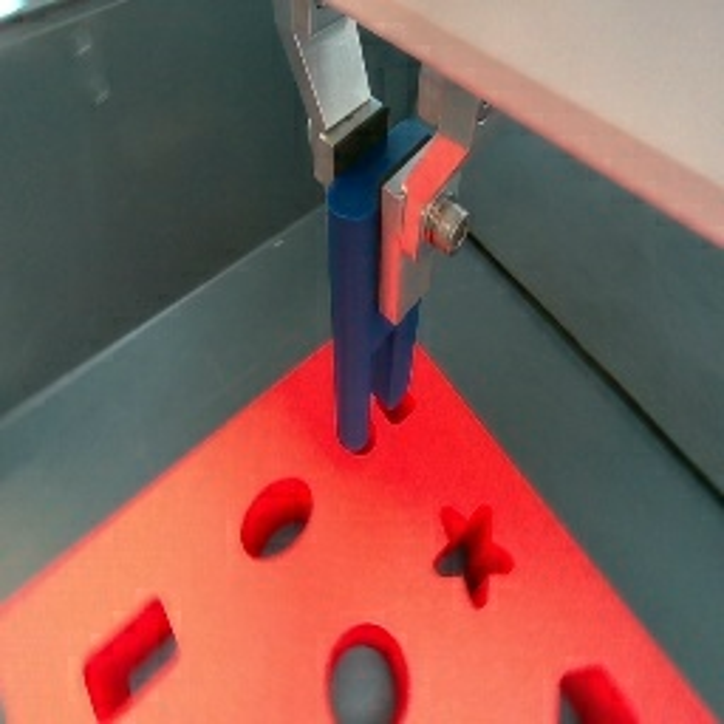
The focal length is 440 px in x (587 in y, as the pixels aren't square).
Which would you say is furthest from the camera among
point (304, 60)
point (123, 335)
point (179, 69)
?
point (123, 335)

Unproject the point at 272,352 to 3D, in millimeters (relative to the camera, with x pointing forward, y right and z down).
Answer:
(315, -58, -5)

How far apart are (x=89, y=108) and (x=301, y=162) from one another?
0.149m

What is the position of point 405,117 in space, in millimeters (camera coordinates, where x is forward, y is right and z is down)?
(392, 46, -164)

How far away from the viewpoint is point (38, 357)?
0.284 m

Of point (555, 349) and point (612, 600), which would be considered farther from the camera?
point (555, 349)

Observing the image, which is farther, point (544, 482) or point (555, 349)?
point (555, 349)

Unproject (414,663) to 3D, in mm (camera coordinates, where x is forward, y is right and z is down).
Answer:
(189, 26, 97)

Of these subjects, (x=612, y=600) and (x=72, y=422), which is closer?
(x=612, y=600)

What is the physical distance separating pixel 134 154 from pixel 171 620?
0.684 ft

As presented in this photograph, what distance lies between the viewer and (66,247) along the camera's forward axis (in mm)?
270

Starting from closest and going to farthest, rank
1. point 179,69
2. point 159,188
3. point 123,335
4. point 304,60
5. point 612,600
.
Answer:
point 304,60, point 612,600, point 179,69, point 159,188, point 123,335

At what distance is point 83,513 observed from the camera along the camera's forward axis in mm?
261

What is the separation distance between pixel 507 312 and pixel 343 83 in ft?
0.816

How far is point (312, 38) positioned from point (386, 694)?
221 millimetres

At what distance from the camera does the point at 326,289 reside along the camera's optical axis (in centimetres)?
34.1

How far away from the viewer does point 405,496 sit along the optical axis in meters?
0.221

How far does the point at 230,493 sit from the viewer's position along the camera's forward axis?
0.218 metres

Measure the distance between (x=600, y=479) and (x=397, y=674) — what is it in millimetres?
164

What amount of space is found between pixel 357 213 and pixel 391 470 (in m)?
0.130

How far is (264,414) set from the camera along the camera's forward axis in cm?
23.8

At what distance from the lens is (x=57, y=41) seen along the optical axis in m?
0.232

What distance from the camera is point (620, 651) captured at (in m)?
0.193
